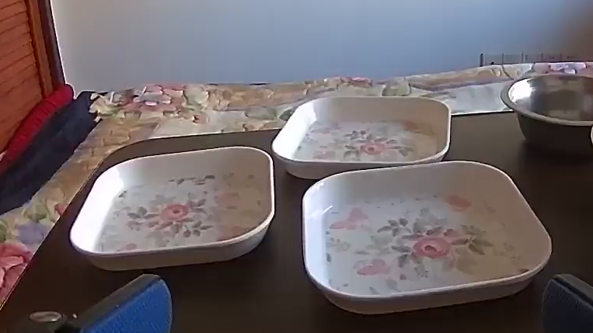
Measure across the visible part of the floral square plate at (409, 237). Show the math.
Physical size ≈ 14.7 cm
Edge pixels: (304, 249), (540, 223)
Size in the image = √((540 − 304)² + (249 − 223)²) = 237 px
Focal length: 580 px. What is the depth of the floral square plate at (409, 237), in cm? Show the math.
Distance = focal length × physical size / size in the image = 580 × 14.7 / 237 = 36.0 cm
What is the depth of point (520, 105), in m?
0.503
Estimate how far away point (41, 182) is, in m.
0.933
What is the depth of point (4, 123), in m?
1.022
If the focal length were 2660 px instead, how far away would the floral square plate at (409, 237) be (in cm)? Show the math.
Distance = focal length × physical size / size in the image = 2660 × 14.7 / 237 = 165.0 cm
